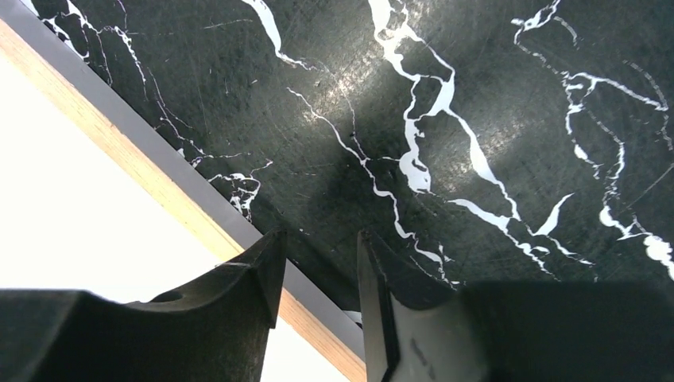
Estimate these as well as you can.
the surface at [175, 20] observed depth = 156 mm
distance from camera to the surface at [571, 232] = 155 mm
direct distance the surface at [534, 196]–the surface at [175, 20] = 181 mm
the surface at [605, 364] depth from viewpoint = 29 mm
the surface at [534, 196] depth value = 153 mm
range to the surface at [625, 178] = 144 mm
